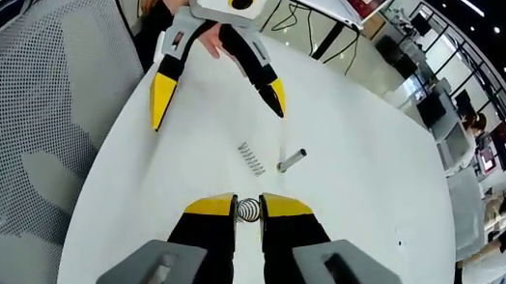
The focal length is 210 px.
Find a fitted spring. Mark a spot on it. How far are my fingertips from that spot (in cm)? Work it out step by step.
Where the fingertips would meet: pixel (247, 207), depth ≈ 12.5 cm
Fitted spring: pixel (244, 149), depth ≈ 30.3 cm
Forward = object depth − fingertip depth = 30.3 − 12.5 = 17.8 cm
Right of the fingertips ≈ 0.2 cm
Down from the fingertips ≈ -0.9 cm
Distance = √(forward² + right² + down²) = √(17.8² + 0.2² + (-0.9)²) = 17.8 cm
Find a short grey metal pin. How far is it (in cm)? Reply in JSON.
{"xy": [300, 154], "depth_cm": 26.1}
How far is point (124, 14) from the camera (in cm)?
23.7
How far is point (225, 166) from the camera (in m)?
0.273
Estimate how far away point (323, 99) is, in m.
0.476
